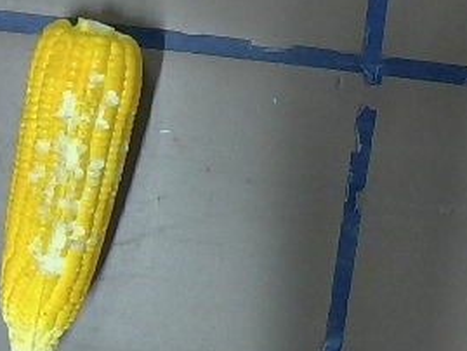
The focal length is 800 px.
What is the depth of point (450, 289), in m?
0.436
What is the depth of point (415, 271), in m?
0.433
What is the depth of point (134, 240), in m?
0.424
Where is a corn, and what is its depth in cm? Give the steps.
Pixel: (84, 72)
Edge pixels: (11, 188), (112, 206)
Apparent size = √((112 - 11)² + (206 - 188)²) = 103 px
Actual size ≈ 4.6 cm
Distance = focal length × actual size / apparent size = 800 × 4.6 / 103 = 35.7 cm
